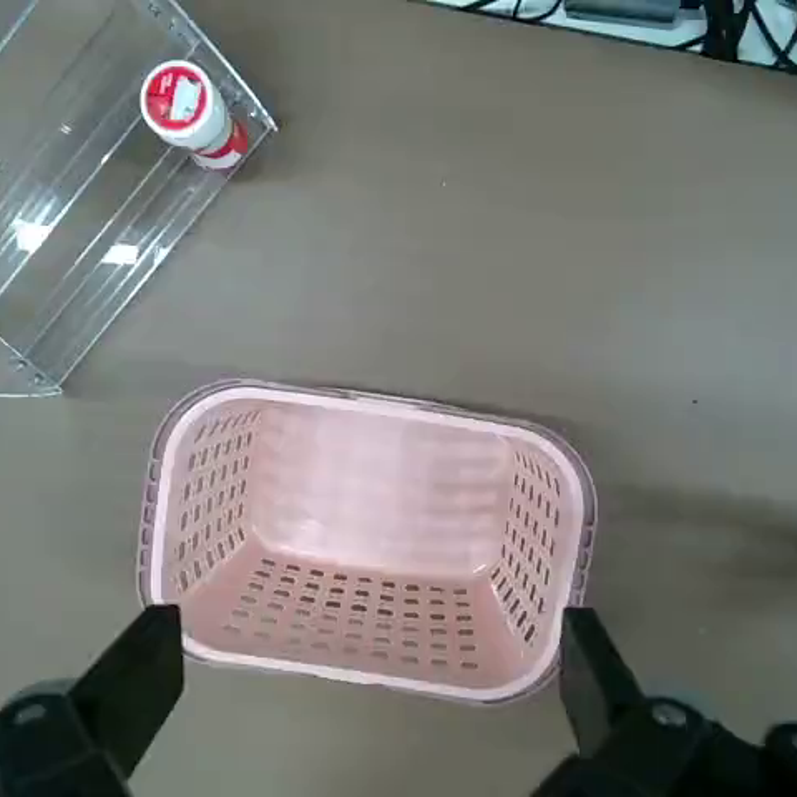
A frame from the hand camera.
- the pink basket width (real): 20.1 centimetres.
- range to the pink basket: 60.4 centimetres.
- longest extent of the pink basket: 29.9 centimetres.
